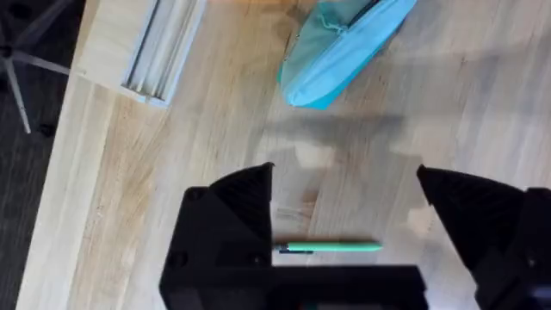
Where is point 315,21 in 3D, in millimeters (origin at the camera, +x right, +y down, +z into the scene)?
(46, -148, 338)

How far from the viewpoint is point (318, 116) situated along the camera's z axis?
40.6 centimetres

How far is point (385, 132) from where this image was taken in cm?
39.1

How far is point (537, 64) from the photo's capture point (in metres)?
0.361

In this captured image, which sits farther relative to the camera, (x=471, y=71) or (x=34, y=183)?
(x=34, y=183)

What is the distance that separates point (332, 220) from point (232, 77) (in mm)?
232

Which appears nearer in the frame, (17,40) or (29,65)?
(17,40)

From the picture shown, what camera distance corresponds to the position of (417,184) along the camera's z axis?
384 mm

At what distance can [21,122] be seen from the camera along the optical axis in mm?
1511

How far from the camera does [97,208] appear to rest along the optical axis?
1.542 feet

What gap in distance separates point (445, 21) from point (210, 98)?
311 millimetres

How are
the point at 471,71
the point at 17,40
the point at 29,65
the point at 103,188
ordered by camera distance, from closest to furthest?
1. the point at 471,71
2. the point at 103,188
3. the point at 17,40
4. the point at 29,65

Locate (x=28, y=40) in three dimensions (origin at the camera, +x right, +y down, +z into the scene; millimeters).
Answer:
(-1008, -488, 1294)

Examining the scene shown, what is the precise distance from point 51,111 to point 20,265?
2.478ft

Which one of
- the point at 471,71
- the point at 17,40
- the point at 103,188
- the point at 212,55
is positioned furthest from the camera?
the point at 17,40

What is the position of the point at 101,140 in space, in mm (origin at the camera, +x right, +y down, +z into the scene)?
(-256, -26, 468)

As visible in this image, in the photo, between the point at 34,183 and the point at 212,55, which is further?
the point at 34,183

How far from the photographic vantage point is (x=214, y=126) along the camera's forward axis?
43.4 cm

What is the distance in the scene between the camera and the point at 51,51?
1460 mm

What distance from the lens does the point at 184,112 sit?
0.442 m

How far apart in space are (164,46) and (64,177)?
258 mm

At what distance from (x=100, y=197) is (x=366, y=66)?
42.1cm

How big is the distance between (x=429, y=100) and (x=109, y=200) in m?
0.460
